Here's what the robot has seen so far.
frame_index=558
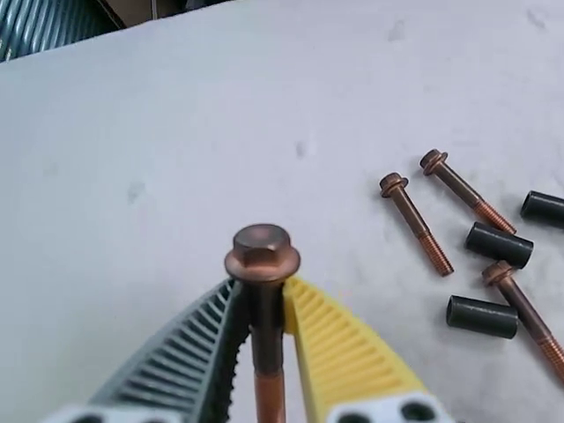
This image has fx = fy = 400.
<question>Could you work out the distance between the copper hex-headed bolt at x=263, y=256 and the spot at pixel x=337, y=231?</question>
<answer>about 16.2 centimetres</answer>
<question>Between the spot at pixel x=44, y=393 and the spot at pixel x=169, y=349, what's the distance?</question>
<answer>about 23.2 centimetres</answer>
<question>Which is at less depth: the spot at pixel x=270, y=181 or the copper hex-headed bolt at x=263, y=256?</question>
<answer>the copper hex-headed bolt at x=263, y=256</answer>
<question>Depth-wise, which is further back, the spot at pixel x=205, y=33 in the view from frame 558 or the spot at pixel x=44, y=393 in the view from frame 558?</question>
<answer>the spot at pixel x=205, y=33 in the view from frame 558</answer>
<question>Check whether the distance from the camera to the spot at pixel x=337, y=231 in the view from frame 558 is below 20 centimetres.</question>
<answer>nope</answer>
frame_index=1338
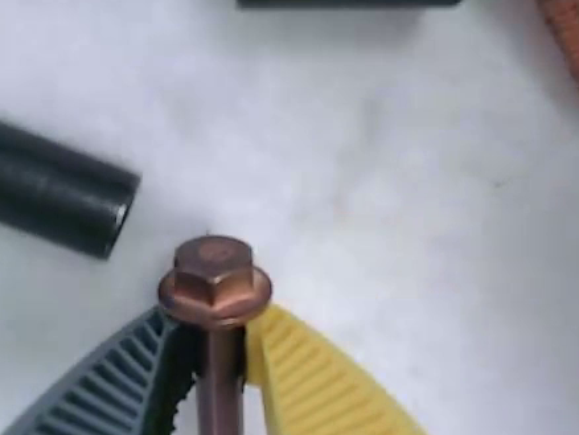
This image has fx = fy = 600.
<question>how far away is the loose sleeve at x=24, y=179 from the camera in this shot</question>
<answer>about 9.7 centimetres</answer>
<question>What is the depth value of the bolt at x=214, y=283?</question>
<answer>about 10.4 centimetres</answer>
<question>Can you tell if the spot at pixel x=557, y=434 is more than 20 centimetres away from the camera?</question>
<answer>nope</answer>
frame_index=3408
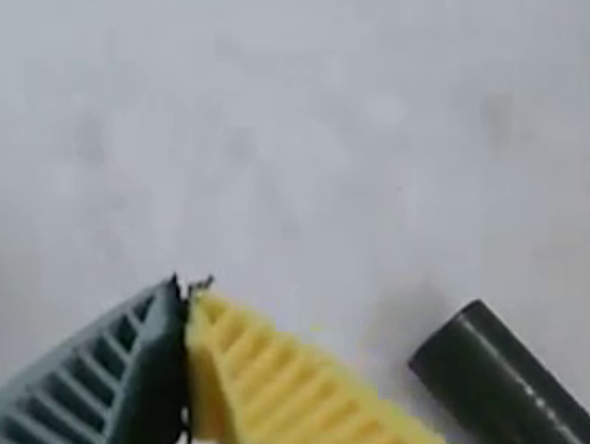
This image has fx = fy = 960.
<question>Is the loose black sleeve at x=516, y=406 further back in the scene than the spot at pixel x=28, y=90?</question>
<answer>nope</answer>
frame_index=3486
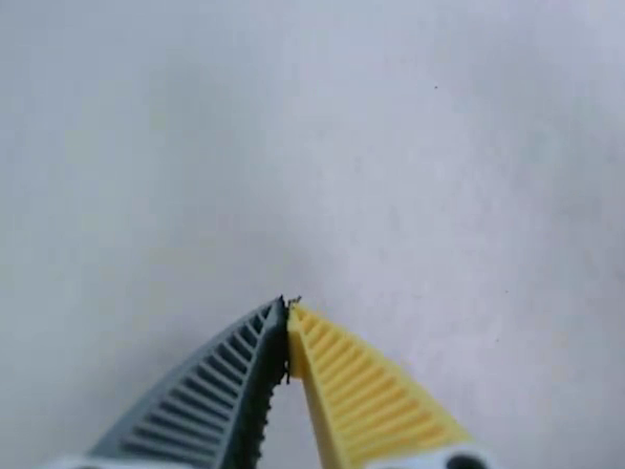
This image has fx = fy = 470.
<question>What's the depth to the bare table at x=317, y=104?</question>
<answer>about 20.0 centimetres</answer>
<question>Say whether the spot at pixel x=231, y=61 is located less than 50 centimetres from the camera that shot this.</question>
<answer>yep</answer>
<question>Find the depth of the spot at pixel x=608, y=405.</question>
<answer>about 15.0 centimetres</answer>
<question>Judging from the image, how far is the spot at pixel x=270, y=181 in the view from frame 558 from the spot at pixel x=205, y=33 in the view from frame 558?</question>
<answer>about 17.8 centimetres</answer>
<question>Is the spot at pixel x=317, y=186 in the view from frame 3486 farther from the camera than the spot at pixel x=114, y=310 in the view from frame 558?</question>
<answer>nope</answer>
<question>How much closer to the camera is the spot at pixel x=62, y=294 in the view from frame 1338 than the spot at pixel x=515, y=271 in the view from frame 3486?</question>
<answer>4.4 centimetres</answer>
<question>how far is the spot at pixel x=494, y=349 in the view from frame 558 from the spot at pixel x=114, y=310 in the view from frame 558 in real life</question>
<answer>about 23.9 centimetres</answer>
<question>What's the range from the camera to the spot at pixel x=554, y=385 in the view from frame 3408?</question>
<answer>about 16.8 centimetres</answer>
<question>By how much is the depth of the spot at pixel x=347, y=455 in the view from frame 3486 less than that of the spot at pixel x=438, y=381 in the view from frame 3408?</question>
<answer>9.0 centimetres</answer>
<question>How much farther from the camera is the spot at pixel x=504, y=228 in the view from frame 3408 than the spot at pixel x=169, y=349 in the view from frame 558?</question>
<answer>10.0 centimetres</answer>
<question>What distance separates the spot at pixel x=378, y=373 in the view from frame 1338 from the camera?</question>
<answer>about 13.4 centimetres</answer>
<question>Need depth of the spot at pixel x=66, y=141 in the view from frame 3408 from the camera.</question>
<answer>about 19.3 centimetres</answer>
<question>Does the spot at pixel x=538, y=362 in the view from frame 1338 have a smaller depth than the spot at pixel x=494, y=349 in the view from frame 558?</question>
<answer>yep</answer>
